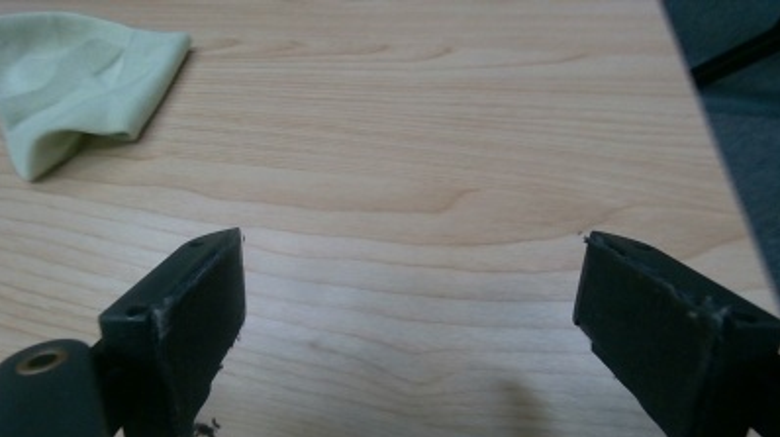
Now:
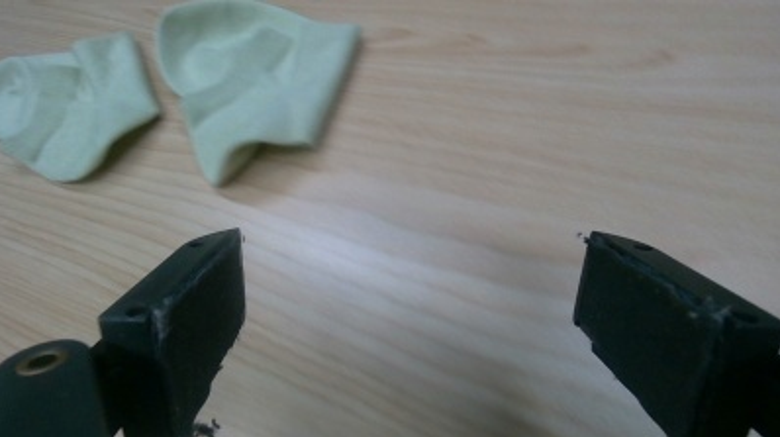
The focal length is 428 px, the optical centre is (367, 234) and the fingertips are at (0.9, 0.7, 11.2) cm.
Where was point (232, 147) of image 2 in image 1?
[40, 137]
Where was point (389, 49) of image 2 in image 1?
[218, 56]
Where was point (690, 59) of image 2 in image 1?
[466, 52]
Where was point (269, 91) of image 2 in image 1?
[92, 91]
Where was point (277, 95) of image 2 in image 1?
[100, 94]
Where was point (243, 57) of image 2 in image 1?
[69, 64]
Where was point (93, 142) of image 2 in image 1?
out of view
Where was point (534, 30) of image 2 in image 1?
[345, 35]
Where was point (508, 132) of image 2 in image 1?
[318, 114]
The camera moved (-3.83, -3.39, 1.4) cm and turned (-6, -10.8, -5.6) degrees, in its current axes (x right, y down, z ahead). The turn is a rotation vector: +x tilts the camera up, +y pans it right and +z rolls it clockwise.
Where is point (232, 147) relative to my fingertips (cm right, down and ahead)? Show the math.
In image 1: (40, 137)
Lens distortion: small
Corrected for the turn = (40, 137) rotated by (6, 10.8, 5.6) degrees = (157, 77)
Parallax in x = 157 − 232 = -75 px
Pixels from centre = 157 − 367 = -210 px
Depth = (focal length × move right − pixels from centre × move ahead) ÷ parallax = (428 × (-3.83) − (-210) × 1.4) ÷ (-75) = (-1639.24 − (-294)) ÷ (-75) = -1345.24 ÷ (-75) = 17.9 cm
Right of the camera = (x − centre x) × depth ÷ focal length = (232 − 367) × 17.9 ÷ 428 = -5.6 cm
Down from the camera = (y − centre y) × depth ÷ focal length = (147 − 234) × 17.9 ÷ 428 = -3.6 cm
From the fingertips = (right, down, depth) − fingertips = (-5.6, -3.6, 17.9) − (0.9, 0.7, 11.2) = (-6.5, -4.3, 6.7) cm
Would closing now pinch that exact spot? no
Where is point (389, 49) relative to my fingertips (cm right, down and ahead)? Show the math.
In image 1: (218, 56)
Lens distortion: small
Corrected for the turn = (218, 56) rotated by (6, 10.8, 5.6) degrees = (319, 0)
Parallax in x = 319 − 389 = -70 px
Pixels from centre = 319 − 367 = -48 px
Depth = (focal length × move right − pixels from centre × move ahead) ÷ parallax = (428 × (-3.83) − (-48) × 1.4) ÷ (-70) = (-1639.24 − (-67.2)) ÷ (-70) = -1572.04 ÷ (-70) = 22.5 cm
Right of the camera = (x − centre x) × depth ÷ focal length = (389 − 367) × 22.5 ÷ 428 = 1.2 cm
Down from the camera = (y − centre y) × depth ÷ focal length = (49 − 234) × 22.5 ÷ 428 = -9.7 cm
From the fingertips = (right, down, depth) − fingertips = (1.2, -9.7, 22.5) − (0.9, 0.7, 11.2) = (0.3, -10.4, 11.3) cm
Would closing now pinch that exact spot? no
